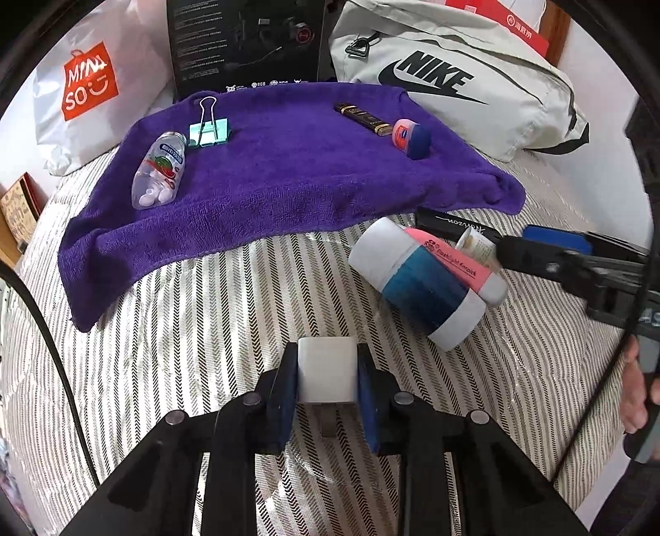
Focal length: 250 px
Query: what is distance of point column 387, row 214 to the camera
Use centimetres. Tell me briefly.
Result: Point column 387, row 214 has a depth from the camera of 17.3 centimeters.
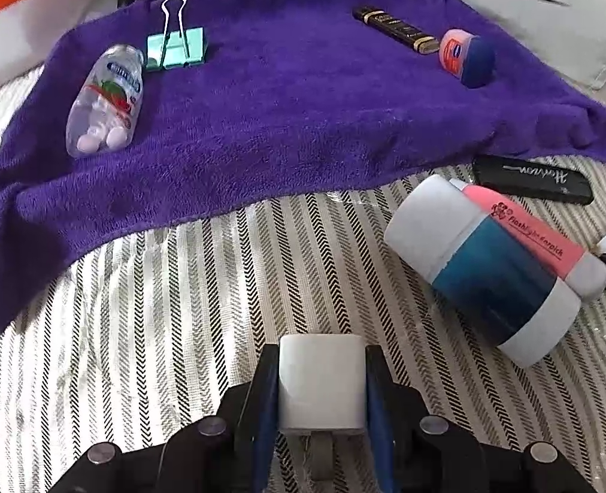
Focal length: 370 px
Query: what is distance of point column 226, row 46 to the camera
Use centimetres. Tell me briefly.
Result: Point column 226, row 46 has a depth from the camera of 24.0 centimeters.
